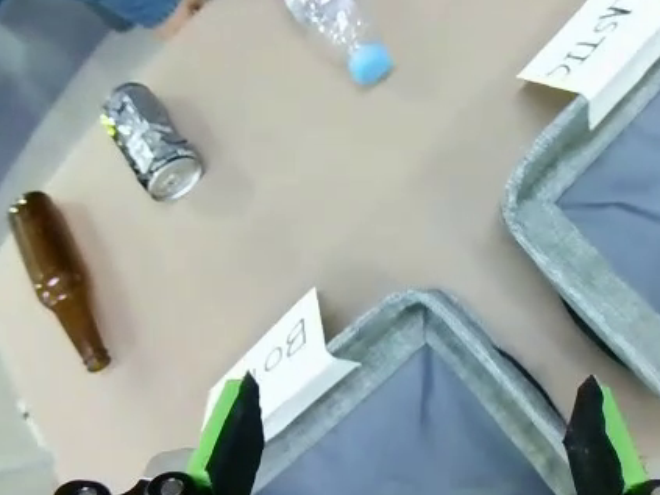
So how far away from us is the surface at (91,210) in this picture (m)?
approx. 0.539m

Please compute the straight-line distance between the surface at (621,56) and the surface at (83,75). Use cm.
approx. 170.6cm

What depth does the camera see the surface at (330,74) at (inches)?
approx. 18.4in

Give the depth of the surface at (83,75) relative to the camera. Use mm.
approx. 1636mm

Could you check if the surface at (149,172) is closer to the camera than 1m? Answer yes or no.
yes

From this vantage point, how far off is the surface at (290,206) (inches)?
approx. 18.3in

